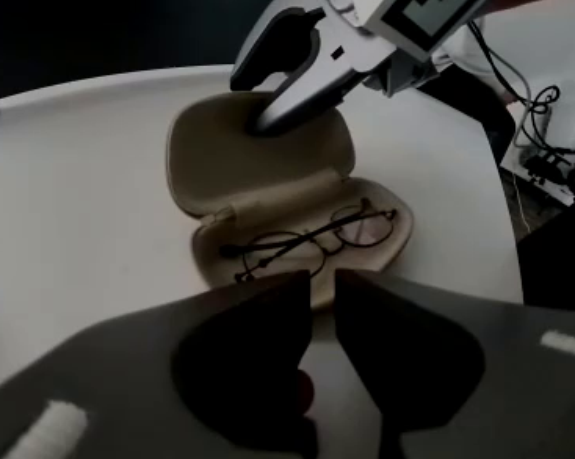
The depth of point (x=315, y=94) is 12.9 centimeters.
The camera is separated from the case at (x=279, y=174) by 16.8 centimeters.
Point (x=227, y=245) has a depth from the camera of 15.2 centimeters.
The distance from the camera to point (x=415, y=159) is 32.0 centimeters.
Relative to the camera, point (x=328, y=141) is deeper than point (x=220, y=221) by 4.2 centimeters.
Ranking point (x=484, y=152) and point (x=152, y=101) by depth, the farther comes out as point (x=484, y=152).
